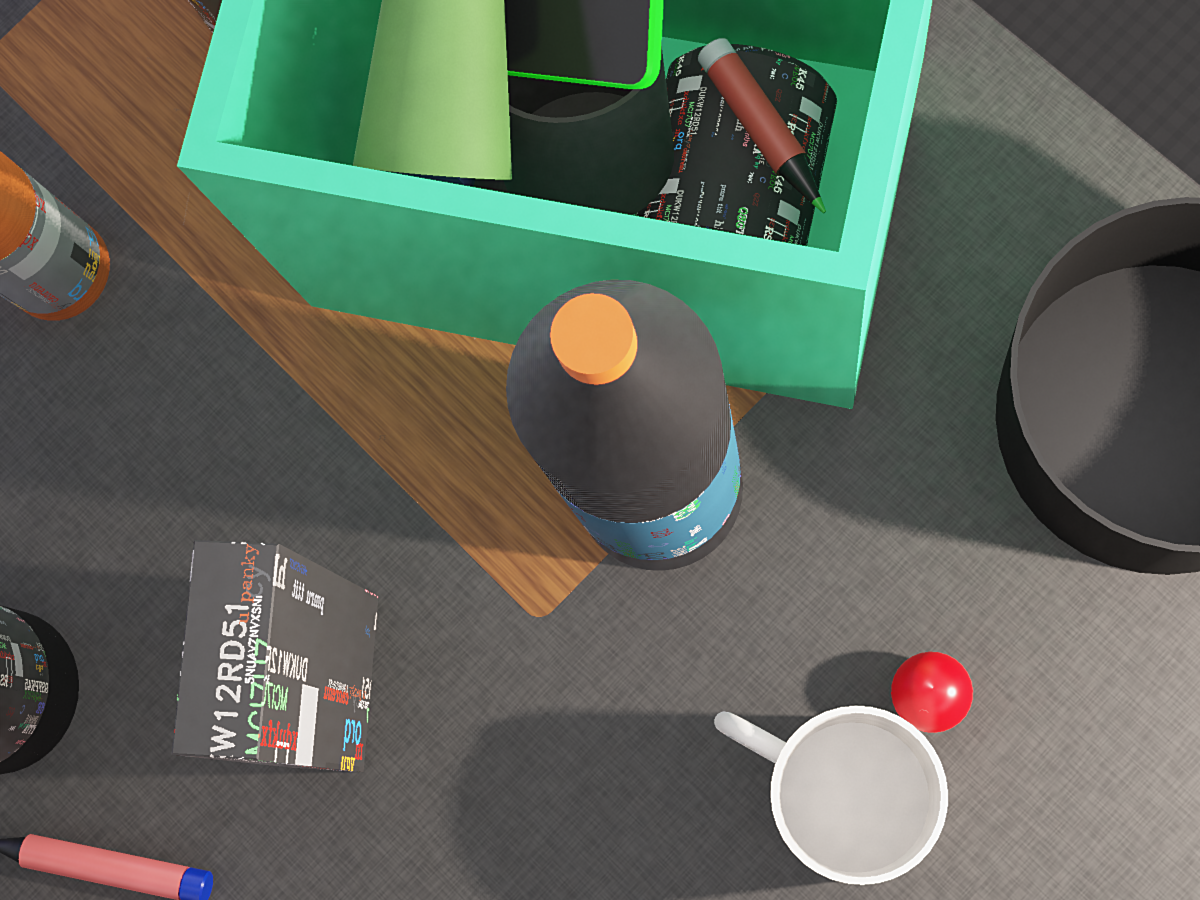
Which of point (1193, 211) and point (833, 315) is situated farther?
point (1193, 211)

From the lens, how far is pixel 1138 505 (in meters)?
0.929

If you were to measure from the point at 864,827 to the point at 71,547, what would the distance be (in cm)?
44.7

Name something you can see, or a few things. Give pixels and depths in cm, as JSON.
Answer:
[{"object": "mug", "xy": [852, 791], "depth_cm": 91.6}, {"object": "ball", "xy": [932, 692], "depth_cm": 88.6}]

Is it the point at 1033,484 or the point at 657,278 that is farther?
the point at 1033,484

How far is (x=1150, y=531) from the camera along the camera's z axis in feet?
3.036

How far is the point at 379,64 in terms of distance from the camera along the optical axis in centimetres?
79.6

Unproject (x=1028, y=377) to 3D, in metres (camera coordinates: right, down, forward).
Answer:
(0.222, -0.038, 0.948)

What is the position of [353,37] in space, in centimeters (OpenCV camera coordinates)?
(-12.7, -21.3, 94.2)

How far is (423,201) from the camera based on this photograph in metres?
0.773

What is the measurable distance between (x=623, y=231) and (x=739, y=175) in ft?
0.501

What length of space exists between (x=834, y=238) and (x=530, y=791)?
1.090 ft

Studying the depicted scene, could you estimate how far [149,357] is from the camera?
1008 mm

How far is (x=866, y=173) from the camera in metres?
0.754

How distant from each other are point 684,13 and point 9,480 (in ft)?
1.464

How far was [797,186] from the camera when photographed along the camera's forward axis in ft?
2.874

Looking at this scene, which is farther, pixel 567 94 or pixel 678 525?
pixel 567 94

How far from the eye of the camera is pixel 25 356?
3.334ft
